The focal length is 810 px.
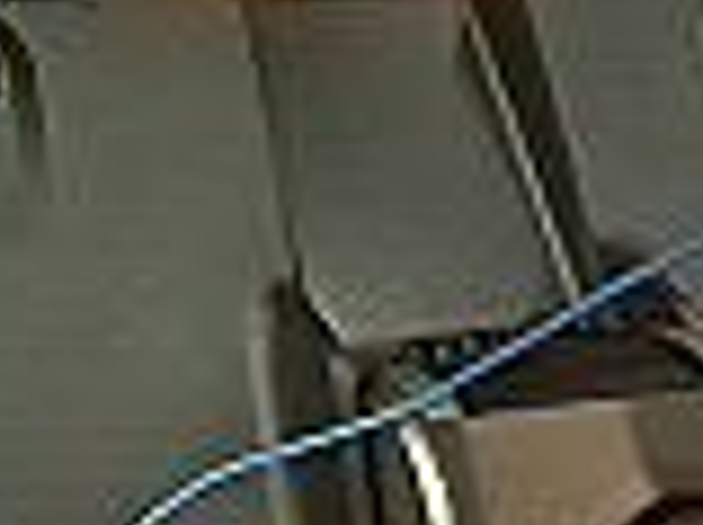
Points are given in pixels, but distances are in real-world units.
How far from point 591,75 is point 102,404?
36.7 cm

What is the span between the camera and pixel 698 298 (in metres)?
0.539

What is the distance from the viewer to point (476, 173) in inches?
20.88

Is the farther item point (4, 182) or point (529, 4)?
point (529, 4)

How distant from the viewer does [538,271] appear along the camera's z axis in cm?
52.7

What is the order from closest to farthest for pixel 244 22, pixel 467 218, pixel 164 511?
pixel 164 511 → pixel 244 22 → pixel 467 218

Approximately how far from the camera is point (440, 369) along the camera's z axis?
0.460m

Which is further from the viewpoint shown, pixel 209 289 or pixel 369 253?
pixel 369 253

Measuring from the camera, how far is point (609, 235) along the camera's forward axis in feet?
1.715

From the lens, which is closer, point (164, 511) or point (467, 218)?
point (164, 511)

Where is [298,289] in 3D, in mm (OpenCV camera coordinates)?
(-29, 14, 428)

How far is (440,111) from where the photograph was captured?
53.2 cm

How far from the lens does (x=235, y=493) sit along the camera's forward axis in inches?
15.45

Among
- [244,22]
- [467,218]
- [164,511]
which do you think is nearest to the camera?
[164,511]

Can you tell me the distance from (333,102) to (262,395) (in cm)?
19.8

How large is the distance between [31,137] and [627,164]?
36.2 cm

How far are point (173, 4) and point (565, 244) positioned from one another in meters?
0.278

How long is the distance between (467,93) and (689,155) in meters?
0.146

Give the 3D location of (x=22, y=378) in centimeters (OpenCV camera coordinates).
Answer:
(-16.0, 5.7, 37.3)

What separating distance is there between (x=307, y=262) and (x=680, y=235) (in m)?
0.237

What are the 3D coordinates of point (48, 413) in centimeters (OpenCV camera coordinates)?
(-14.6, 7.4, 37.4)

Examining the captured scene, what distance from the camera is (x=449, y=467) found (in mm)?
340

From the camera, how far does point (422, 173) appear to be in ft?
1.693
